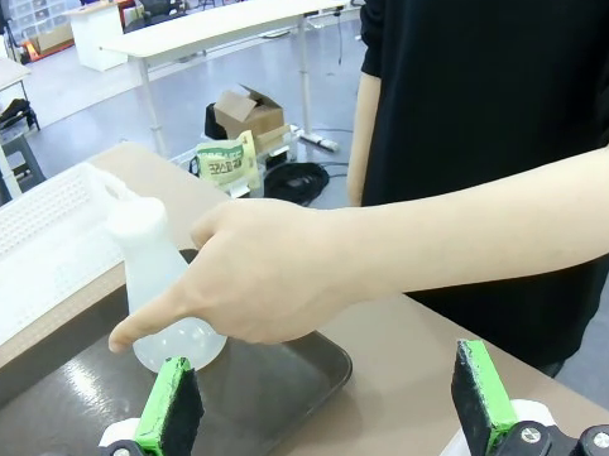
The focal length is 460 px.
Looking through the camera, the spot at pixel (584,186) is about 24.6cm away.
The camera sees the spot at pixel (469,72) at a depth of 37.8cm.
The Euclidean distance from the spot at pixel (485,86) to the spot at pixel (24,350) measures 55.0cm.
